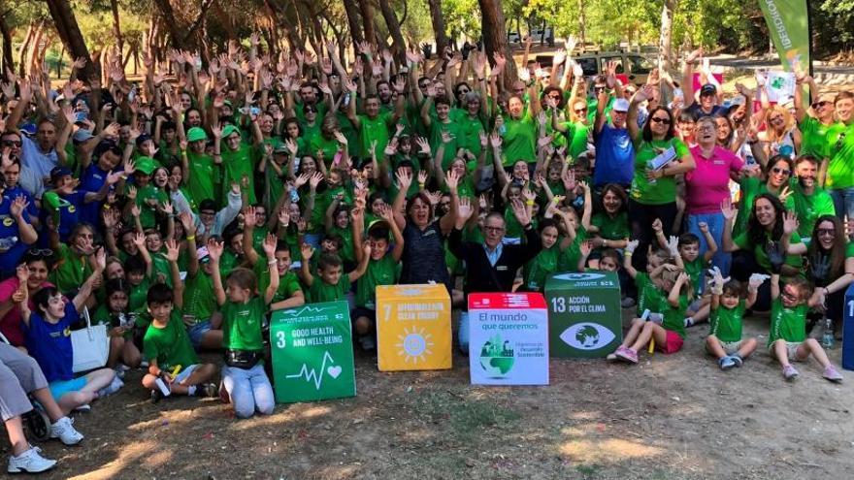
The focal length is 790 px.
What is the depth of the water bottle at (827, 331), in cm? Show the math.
Edge pixels: (829, 318), (827, 348)
Actual size ≈ 26.6 cm
Apparent size = √((829 − 827)² + (348 − 318)²) = 30 px
Distance = focal length × actual size ÷ apparent size = 790 × 26.6 ÷ 30 = 700.5 cm
